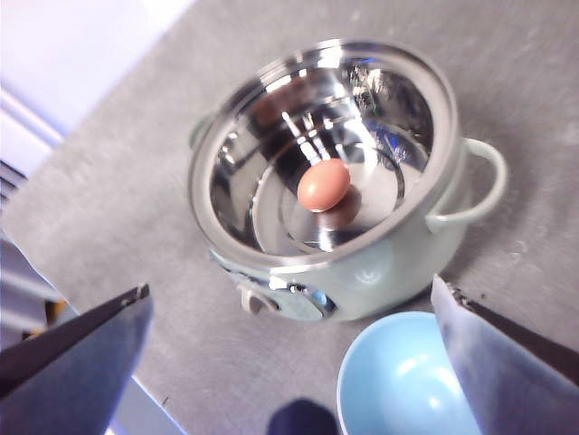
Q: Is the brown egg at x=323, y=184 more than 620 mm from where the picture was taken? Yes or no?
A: no
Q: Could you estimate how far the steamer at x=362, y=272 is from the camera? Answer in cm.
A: 29.0
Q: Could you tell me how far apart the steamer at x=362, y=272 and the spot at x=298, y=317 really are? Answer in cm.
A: 8.5
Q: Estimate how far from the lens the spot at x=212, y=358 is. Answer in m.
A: 0.427
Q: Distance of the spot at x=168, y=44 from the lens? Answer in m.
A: 0.808
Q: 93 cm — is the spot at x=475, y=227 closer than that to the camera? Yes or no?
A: yes
